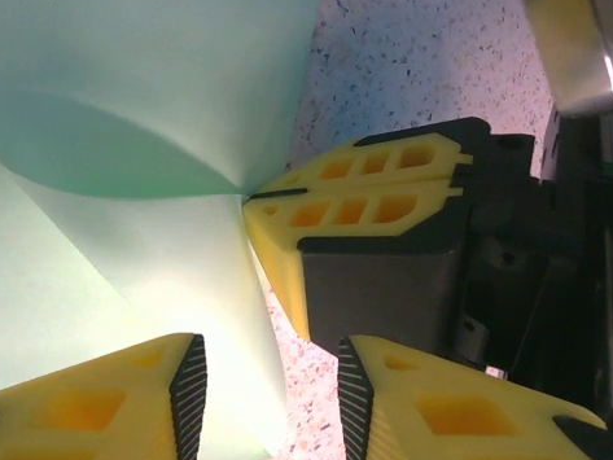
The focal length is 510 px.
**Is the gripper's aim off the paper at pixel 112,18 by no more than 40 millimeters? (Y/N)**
N

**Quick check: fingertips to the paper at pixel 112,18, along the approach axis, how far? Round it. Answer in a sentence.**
To be level with the paper at pixel 112,18, the gripper must still advance 6 centimeters.

